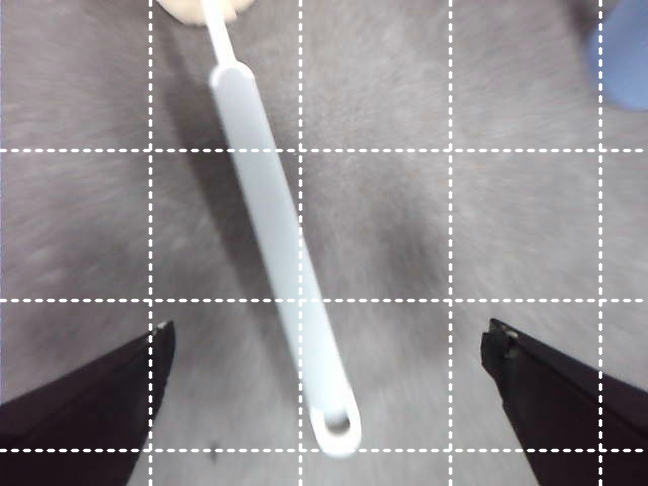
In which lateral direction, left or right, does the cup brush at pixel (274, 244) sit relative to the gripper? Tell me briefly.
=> The cup brush at pixel (274, 244)? left.
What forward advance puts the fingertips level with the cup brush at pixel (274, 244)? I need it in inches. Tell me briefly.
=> 2.7 in.
